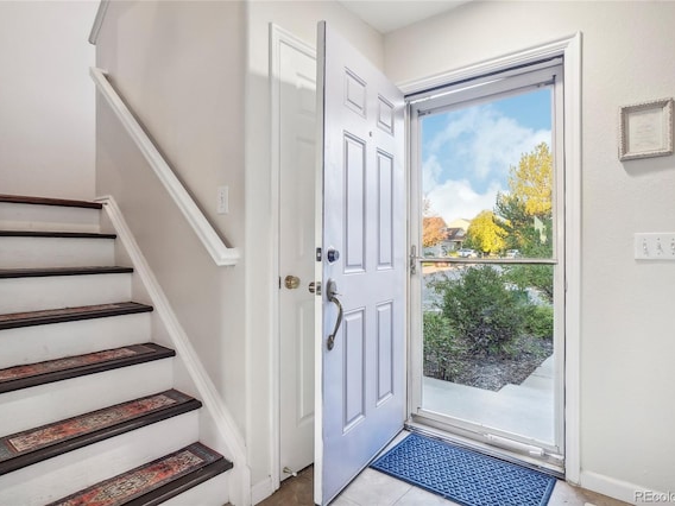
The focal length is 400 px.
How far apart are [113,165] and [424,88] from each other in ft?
6.38

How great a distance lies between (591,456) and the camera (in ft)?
5.75

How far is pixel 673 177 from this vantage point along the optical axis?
1560mm

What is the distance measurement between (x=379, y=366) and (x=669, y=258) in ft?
4.25

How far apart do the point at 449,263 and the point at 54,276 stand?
6.67ft

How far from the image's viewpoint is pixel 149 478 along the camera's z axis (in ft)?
4.87

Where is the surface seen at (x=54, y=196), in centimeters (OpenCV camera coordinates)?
(-221, -44, 305)

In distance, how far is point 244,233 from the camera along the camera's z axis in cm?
163

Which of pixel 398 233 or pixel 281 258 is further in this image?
pixel 398 233

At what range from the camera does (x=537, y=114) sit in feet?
6.64

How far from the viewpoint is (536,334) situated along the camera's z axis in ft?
6.73

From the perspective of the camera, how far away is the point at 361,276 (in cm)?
184

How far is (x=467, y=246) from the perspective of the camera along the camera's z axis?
2225mm

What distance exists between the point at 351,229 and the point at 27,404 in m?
1.41

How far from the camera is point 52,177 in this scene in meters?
3.07

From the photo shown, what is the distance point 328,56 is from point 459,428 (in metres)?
2.02

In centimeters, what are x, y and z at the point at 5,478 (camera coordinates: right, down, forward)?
(-105, 71, 123)

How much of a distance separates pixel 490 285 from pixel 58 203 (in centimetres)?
253

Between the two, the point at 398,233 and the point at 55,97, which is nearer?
the point at 398,233

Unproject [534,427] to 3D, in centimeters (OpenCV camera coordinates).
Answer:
(102, 90, 207)

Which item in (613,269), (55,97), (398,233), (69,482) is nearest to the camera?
(69,482)

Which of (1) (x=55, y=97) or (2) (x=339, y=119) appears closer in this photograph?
(2) (x=339, y=119)

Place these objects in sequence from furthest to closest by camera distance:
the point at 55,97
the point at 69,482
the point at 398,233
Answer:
the point at 55,97
the point at 398,233
the point at 69,482
